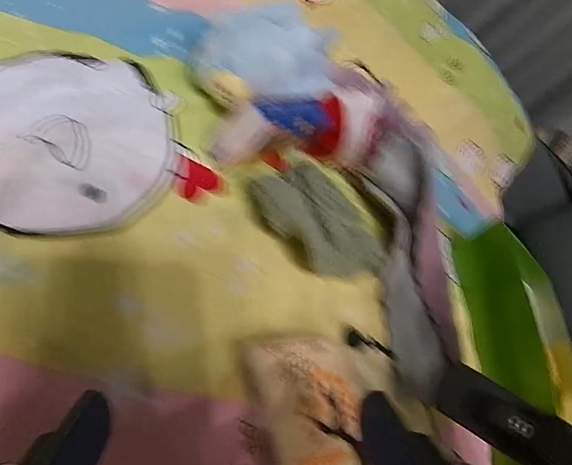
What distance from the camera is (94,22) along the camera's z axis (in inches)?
9.53

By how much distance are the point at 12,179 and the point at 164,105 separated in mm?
117

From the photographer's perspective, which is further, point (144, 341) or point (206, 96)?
point (206, 96)

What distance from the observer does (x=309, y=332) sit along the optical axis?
21.0 centimetres

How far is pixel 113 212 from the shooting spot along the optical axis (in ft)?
0.569

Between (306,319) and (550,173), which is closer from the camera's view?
(306,319)

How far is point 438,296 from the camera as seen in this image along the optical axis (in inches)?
11.78

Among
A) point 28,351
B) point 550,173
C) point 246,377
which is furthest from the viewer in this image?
point 550,173

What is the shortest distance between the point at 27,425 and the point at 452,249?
1.377ft

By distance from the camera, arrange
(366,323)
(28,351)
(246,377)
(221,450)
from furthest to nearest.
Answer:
(366,323) > (246,377) > (221,450) > (28,351)

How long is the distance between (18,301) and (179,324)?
7.3 cm

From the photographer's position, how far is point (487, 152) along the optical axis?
0.704 metres

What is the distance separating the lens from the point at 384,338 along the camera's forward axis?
0.252 meters

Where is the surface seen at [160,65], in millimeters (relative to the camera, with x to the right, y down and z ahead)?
(-89, -129, 257)

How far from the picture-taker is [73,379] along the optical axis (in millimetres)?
119

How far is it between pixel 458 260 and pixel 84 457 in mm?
404

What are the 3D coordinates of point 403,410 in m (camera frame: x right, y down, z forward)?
(0.081, 0.113, 0.224)

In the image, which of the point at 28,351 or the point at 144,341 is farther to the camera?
the point at 144,341

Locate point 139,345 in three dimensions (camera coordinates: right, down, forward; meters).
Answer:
(-0.061, 0.046, 0.146)

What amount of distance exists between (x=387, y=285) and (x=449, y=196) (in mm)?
303

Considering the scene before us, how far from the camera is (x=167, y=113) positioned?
23.4 centimetres

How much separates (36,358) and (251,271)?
0.399 ft

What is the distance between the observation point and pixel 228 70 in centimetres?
23.4
